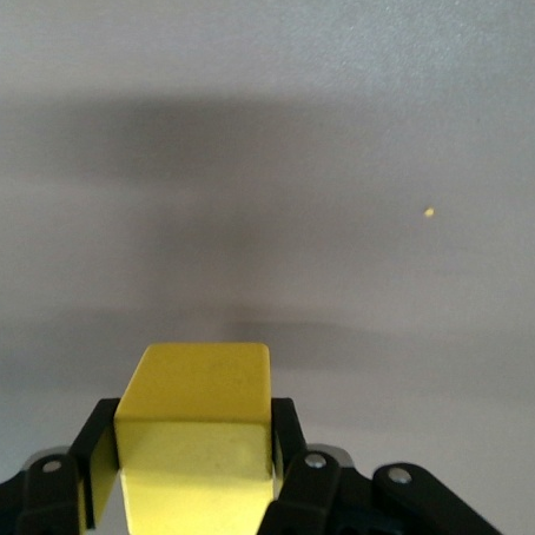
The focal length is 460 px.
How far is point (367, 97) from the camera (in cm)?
17.3
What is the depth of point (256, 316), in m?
0.21
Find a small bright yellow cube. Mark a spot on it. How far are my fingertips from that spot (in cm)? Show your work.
Where the fingertips would meet: at (195, 420), depth ≈ 16.4 cm
Small bright yellow cube: at (195, 435), depth ≈ 13.4 cm
Ahead = object depth - fingertip depth = 13.4 - 16.4 = -3.0 cm
Right of the fingertips ≈ 0.2 cm
Down from the fingertips ≈ -0.6 cm
Total distance = sqrt(ahead^2 + right^2 + down^2) = sqrt((-3.0)^2 + 0.2^2 + (-0.6)^2) = 3.1 cm
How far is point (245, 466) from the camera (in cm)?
13.5
